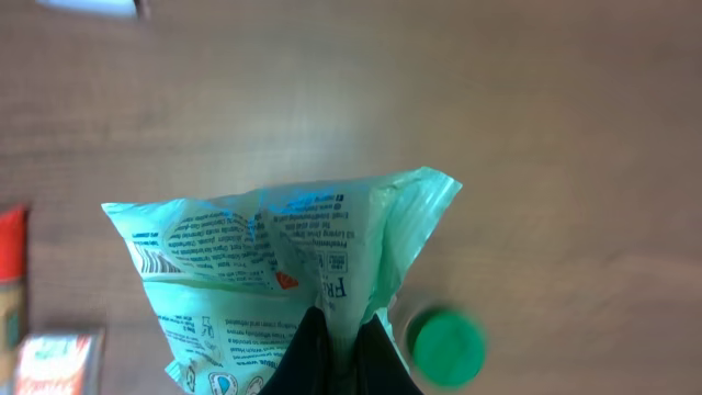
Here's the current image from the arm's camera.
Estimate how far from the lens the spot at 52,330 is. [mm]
318 millimetres
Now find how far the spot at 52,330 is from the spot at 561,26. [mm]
614 millimetres
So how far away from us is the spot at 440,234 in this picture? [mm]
383 millimetres
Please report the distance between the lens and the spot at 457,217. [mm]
387 millimetres
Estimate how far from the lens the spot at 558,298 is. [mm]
408 millimetres
